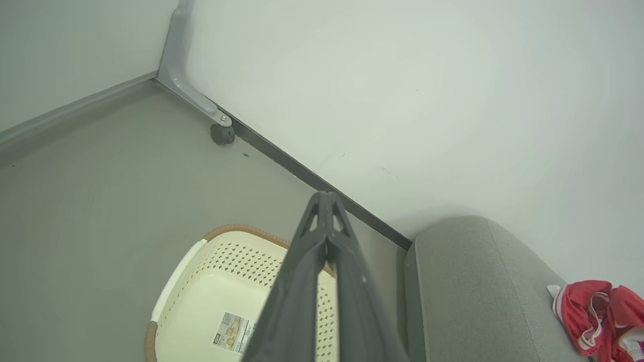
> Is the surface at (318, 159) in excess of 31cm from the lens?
yes
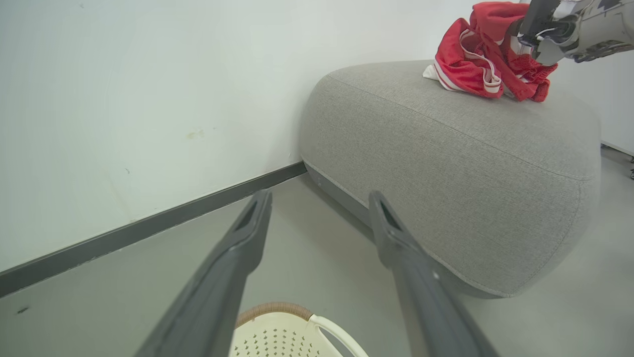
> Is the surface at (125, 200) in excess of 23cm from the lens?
yes
